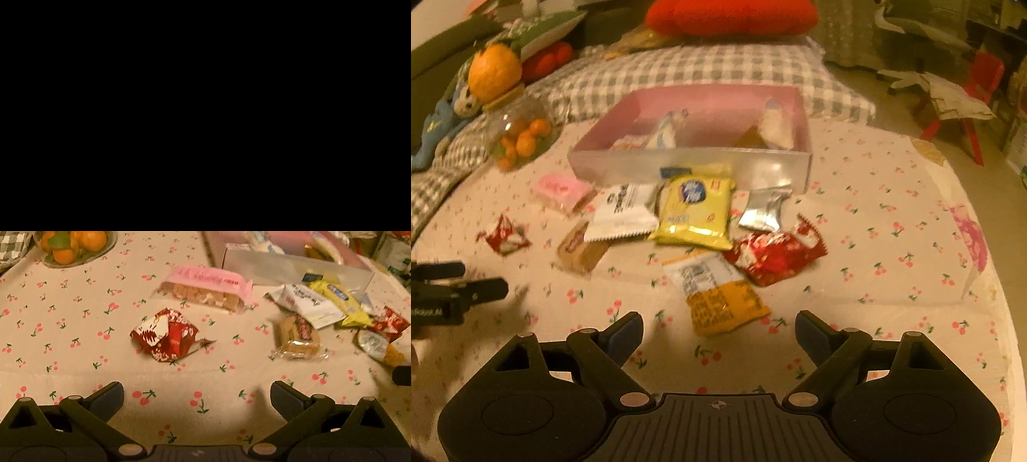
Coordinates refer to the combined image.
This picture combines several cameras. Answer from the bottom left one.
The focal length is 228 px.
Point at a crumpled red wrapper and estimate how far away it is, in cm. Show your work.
Pixel: (168, 334)
Endpoints: (155, 315), (183, 357)
Apparent size = √((183 - 155)² + (357 - 315)²) = 50 px
Real size ≈ 4.1 cm
Depth = focal length × real size / apparent size = 228 × 4.1 / 50 = 18.7 cm
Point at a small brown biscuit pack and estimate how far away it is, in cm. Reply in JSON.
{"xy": [297, 334], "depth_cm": 19.2}
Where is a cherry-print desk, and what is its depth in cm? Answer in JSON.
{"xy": [46, 336], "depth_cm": 19.2}
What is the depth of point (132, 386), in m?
0.168
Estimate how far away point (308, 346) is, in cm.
18.5
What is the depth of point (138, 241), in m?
0.336
